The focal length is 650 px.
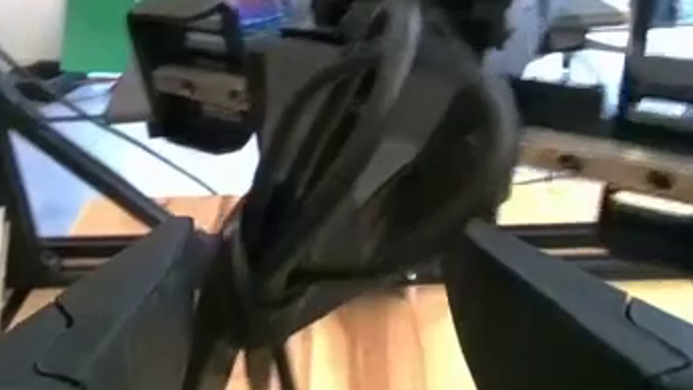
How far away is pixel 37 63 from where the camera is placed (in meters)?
3.487

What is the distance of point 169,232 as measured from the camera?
9.7 centimetres

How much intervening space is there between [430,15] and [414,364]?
480 mm

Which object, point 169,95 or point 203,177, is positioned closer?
point 169,95

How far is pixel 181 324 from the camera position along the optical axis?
97 mm

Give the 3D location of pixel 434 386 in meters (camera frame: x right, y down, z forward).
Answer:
(0.073, 0.163, 0.591)

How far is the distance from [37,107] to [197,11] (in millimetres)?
492

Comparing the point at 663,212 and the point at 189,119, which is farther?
the point at 189,119

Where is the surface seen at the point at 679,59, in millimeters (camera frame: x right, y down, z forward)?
(76, -32, 156)

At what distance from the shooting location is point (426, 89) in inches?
6.22

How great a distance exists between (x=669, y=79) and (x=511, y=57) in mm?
51

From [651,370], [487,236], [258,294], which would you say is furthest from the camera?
[258,294]

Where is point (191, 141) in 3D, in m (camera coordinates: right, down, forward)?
(-0.058, -0.020, 0.236)

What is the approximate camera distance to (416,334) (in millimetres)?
645

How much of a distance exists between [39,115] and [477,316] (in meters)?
0.613

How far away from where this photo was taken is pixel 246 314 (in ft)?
0.423

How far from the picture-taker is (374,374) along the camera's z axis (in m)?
0.604

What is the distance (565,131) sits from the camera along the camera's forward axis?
7.03 inches

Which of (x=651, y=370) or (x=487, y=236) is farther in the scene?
(x=487, y=236)

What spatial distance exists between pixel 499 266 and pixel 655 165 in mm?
97

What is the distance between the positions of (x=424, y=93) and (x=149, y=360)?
10.0 centimetres

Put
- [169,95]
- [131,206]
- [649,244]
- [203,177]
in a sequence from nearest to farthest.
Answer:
[649,244], [169,95], [131,206], [203,177]

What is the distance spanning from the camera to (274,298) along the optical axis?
0.132 meters
